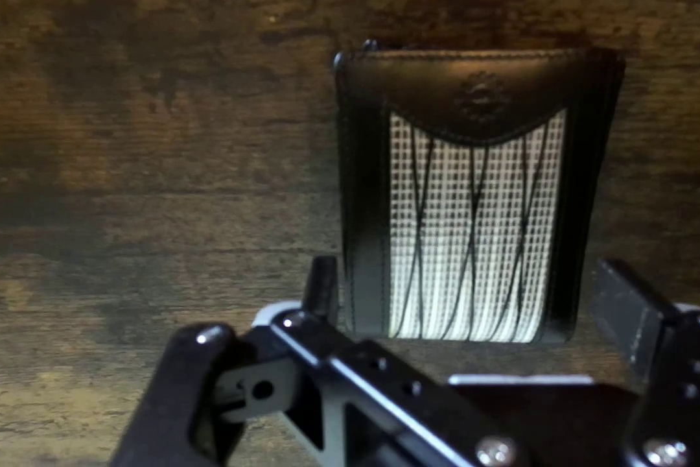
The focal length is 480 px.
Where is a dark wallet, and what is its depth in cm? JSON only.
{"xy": [475, 127], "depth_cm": 15.4}
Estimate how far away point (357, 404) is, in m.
0.089
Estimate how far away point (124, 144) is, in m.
0.188
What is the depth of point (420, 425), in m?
0.075
